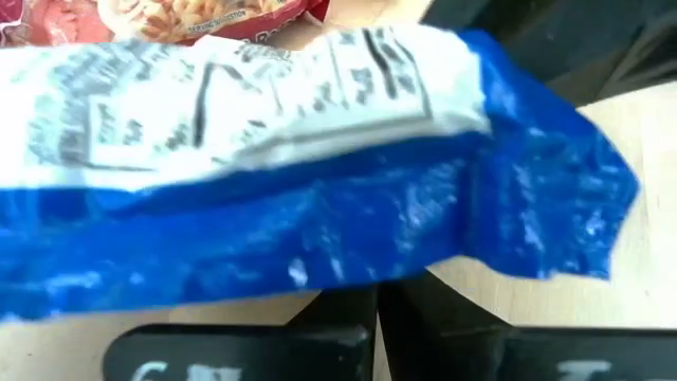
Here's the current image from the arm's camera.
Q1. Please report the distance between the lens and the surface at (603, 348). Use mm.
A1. 35 millimetres

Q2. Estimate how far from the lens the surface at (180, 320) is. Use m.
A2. 0.097 metres

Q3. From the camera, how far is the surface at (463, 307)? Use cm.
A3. 6.4 centimetres

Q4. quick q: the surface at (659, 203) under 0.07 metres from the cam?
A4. No

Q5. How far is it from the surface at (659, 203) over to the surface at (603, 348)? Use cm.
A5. 14.4 centimetres

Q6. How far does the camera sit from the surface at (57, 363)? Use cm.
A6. 8.8 centimetres

